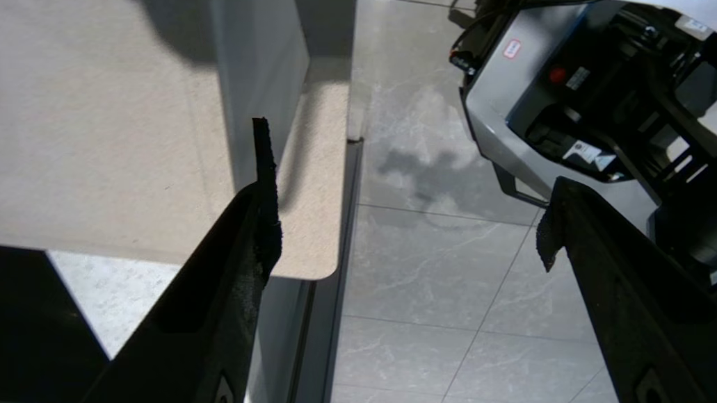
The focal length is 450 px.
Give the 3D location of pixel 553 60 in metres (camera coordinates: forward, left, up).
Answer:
(0.720, -0.319, 0.230)

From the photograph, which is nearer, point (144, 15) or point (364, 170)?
point (144, 15)

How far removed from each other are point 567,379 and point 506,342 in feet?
1.17

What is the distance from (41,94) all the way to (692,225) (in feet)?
2.41

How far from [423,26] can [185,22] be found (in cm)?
83.2

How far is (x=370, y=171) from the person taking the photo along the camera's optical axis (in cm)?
115.5

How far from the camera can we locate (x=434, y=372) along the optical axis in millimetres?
1778

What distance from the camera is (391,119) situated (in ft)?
3.45

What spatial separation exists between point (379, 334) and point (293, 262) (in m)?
1.48

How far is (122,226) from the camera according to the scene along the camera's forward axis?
0.22 metres

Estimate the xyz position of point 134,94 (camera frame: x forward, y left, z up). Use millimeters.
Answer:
(175, 86, 41)

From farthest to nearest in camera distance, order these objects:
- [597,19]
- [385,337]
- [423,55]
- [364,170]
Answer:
[385,337] → [364,170] → [423,55] → [597,19]

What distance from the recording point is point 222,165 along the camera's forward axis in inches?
7.62

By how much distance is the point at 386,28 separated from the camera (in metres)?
0.92

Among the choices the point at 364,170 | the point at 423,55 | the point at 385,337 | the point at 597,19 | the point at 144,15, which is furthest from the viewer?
the point at 385,337

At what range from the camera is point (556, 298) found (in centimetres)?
139.2

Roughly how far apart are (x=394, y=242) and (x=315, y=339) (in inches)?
22.37

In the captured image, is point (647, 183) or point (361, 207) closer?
point (647, 183)

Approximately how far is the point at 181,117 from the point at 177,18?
40 mm

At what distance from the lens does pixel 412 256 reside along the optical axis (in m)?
1.34

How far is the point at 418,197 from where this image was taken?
119.2cm

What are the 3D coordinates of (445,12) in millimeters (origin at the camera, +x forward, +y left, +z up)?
(880, -171, 373)
